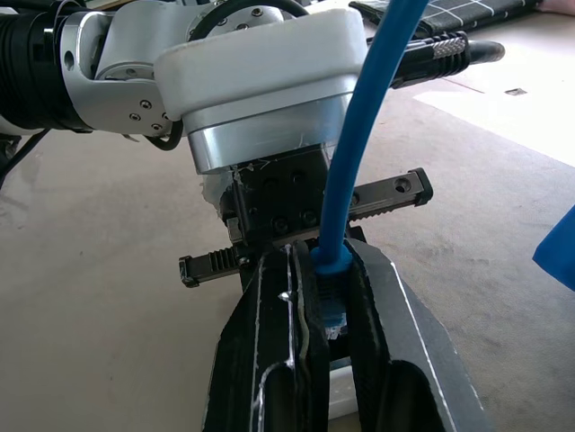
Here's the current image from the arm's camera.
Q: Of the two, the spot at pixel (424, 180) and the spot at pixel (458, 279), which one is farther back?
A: The spot at pixel (458, 279)
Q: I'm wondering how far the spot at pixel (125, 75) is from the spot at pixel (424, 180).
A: 5.4 inches
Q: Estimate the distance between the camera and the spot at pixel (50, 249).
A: 8.9 inches
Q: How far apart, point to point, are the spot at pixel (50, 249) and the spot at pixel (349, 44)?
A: 8.9 inches
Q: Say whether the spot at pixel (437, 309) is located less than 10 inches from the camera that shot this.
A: Yep
